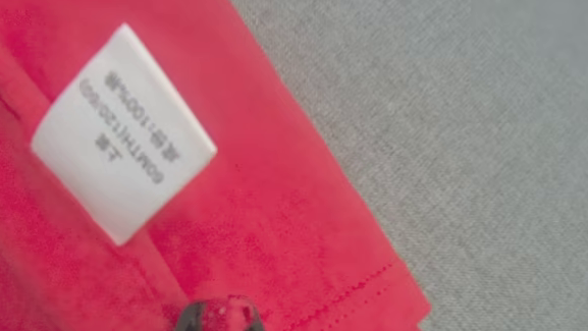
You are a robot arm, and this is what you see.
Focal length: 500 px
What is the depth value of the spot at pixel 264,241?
Around 12.9 centimeters.
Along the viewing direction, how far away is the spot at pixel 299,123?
Around 14.4 centimeters.
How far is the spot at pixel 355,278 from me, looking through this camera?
Around 13.4 centimeters.
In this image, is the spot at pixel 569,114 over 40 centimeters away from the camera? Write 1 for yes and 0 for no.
0
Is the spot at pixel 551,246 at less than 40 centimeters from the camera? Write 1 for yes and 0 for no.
1
